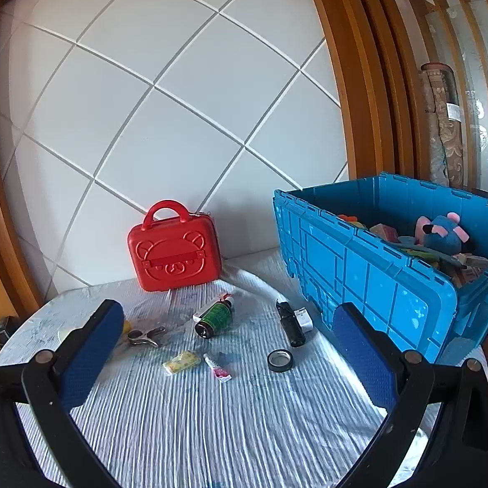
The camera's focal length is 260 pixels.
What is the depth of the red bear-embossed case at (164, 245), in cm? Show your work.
Actual span ≈ 29.0 cm
Opposite edges: (130, 253), (215, 235)
Span in the image = √((215 − 130)² + (253 − 235)²) = 87 px
Distance from the camera = focal length × actual span ÷ span in the image = 260 × 29.0 ÷ 87 = 86.7 cm
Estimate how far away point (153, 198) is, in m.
0.94
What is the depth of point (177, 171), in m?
0.93
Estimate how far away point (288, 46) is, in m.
0.84
